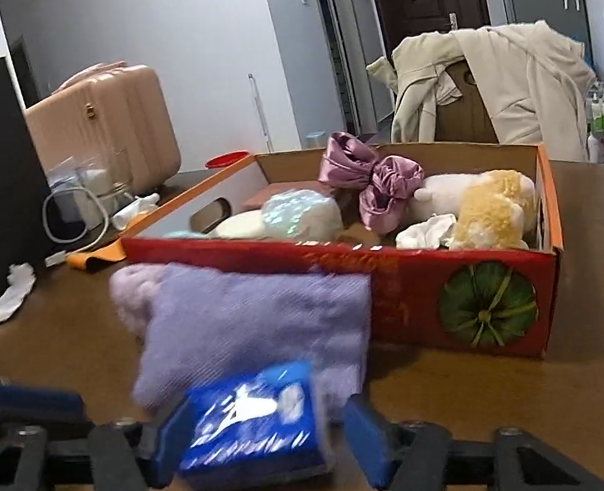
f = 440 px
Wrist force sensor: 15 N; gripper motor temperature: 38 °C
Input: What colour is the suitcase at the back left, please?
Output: The suitcase is a pale pink or peach colour.
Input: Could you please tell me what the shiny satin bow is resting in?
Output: The shiny satin bow is in the cardboard box on the table.
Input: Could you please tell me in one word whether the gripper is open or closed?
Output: Open.
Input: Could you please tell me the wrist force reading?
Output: It is 15 N.
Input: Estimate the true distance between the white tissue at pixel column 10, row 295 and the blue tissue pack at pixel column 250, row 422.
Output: 17.1 inches
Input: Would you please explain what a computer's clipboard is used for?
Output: A clipboard temporarily holds copied or cut content so that it can be pasted elsewhere.
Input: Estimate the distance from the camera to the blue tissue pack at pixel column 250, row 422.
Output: 7.7 inches
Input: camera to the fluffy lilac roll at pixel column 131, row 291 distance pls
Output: 11.9 inches
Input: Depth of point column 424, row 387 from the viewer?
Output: 9.2 inches
